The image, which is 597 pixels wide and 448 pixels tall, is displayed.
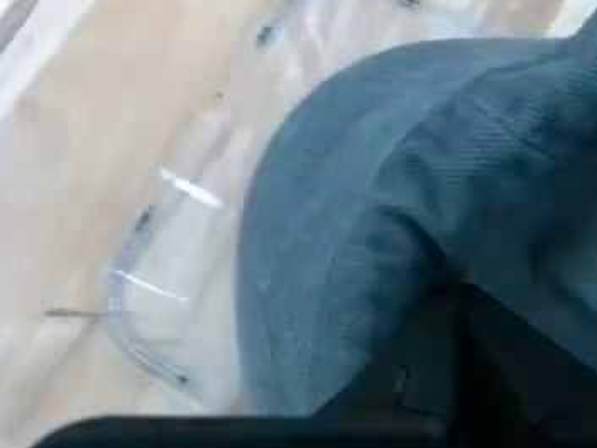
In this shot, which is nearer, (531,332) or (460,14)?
(531,332)

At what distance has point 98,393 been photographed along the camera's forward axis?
0.16 m

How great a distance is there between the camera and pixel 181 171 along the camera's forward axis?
0.17 meters

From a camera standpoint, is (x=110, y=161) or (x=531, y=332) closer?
(x=531, y=332)

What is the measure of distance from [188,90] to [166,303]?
0.06 metres

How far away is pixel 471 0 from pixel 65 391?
16.4 centimetres

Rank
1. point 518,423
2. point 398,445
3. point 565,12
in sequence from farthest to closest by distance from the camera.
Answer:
point 565,12 > point 518,423 > point 398,445

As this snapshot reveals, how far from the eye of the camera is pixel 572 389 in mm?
60

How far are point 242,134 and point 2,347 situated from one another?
0.09 m

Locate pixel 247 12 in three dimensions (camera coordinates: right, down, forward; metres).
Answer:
(-0.015, -0.066, 0.173)

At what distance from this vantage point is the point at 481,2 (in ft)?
0.52

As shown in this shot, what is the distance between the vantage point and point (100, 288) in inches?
6.59

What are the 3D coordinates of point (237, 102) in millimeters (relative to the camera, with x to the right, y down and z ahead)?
(-17, -37, 169)

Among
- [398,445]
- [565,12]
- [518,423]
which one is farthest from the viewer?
[565,12]

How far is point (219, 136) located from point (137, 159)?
25mm

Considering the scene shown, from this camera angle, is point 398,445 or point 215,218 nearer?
point 398,445

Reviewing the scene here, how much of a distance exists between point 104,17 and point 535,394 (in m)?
0.17

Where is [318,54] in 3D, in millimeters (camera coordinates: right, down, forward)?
(7, -52, 167)

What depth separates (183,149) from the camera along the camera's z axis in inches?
6.67

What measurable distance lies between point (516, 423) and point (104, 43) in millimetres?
166

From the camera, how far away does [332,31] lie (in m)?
0.17

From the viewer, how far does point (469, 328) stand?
0.08 metres

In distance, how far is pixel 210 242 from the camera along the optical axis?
0.536ft
